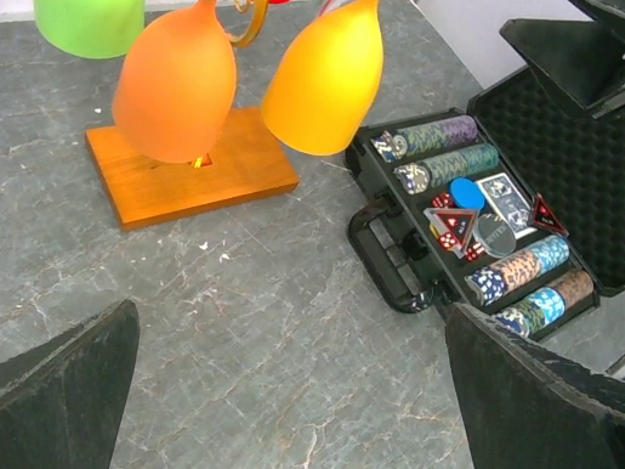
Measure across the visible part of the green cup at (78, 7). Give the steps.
True span: about 7.8 cm
Opposite edges: (34, 7), (143, 7)
Span in the image = 143 - 34 = 109 px
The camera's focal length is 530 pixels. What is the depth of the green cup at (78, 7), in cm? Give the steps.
Depth = focal length * true span / span in the image = 530 * 7.8 / 109 = 37.9 cm
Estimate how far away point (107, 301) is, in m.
0.492
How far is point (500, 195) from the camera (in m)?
0.685
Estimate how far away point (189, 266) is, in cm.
54.1
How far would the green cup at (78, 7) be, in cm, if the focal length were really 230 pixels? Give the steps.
Depth = focal length * true span / span in the image = 230 * 7.8 / 109 = 16.5 cm
